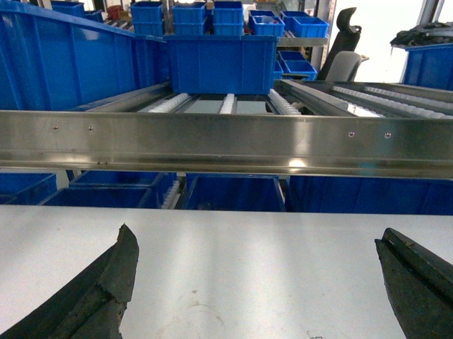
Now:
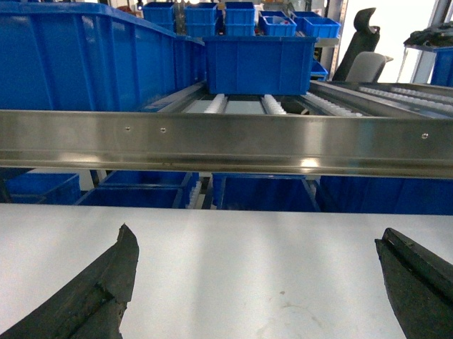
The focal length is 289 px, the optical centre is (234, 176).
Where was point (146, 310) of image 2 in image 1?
hidden
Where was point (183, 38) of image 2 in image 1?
[144, 38]
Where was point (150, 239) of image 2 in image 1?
[80, 238]
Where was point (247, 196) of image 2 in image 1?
[220, 195]
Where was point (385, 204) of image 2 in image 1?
[345, 204]
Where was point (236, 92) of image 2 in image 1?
[199, 91]
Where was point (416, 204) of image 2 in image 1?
[376, 204]
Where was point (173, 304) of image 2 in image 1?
hidden
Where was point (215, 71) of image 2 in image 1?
[177, 70]
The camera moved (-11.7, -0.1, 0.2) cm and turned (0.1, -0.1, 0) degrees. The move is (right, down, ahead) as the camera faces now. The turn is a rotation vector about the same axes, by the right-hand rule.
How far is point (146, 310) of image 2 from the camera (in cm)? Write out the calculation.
Match in image 1: hidden, so can't triangulate
Estimated depth ≈ 35.8 cm
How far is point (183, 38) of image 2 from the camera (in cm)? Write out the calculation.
Match in image 1: (144, 38)
Lens distortion: small
With the camera's turn undone = (144, 38) rotated by (-0.1, 0.1, 0) degrees = (145, 39)
Shift in x = 145 - 183 = -38 px
Pixels from centre = 145 - 234 = -89 px
Depth = (focal length * move right - pixels from centre * move ahead) / shift = (289 * (-11.7) - (-89) * 0.2) / (-38) = (-3381.3 - (-17.8)) / (-38) = -3363.5 / (-38) = 88.5 cm
